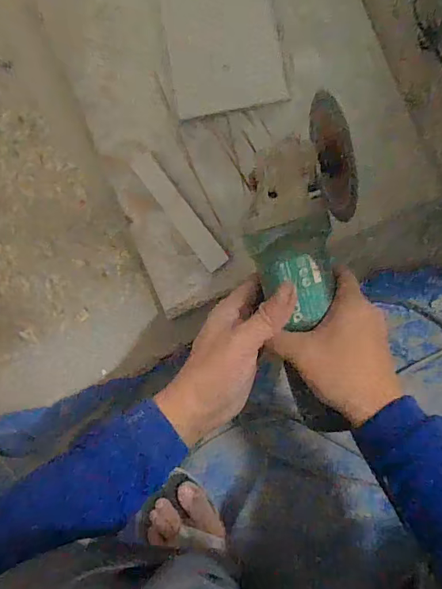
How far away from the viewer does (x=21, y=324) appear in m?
0.529

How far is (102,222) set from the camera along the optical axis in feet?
1.711

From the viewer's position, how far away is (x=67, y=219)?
527 mm

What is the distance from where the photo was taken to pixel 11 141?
53.4 centimetres

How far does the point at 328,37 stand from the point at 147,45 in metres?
0.198

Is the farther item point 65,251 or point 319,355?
point 65,251

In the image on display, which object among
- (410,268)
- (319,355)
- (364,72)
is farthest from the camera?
(410,268)

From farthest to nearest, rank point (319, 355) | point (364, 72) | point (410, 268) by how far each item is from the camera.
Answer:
1. point (410, 268)
2. point (364, 72)
3. point (319, 355)

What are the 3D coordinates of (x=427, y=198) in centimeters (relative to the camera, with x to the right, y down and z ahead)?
(24.6, -11.3, 52.2)

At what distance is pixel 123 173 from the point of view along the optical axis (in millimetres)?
502

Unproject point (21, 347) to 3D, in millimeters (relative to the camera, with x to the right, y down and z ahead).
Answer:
(-245, 67, 528)

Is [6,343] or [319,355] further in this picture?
[6,343]

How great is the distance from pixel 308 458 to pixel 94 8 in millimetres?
596

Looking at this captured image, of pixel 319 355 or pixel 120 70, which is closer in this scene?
pixel 319 355

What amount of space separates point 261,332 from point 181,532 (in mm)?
336

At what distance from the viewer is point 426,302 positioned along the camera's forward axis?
550 mm

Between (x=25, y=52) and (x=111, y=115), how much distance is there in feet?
0.429

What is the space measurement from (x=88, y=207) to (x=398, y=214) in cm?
37.2

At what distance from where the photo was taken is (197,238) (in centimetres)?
48.7

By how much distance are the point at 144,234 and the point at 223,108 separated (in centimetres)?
16.6

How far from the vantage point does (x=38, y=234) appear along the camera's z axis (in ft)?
1.738

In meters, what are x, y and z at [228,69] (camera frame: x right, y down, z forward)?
(0.009, -0.249, 0.501)

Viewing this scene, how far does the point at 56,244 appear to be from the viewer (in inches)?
20.86
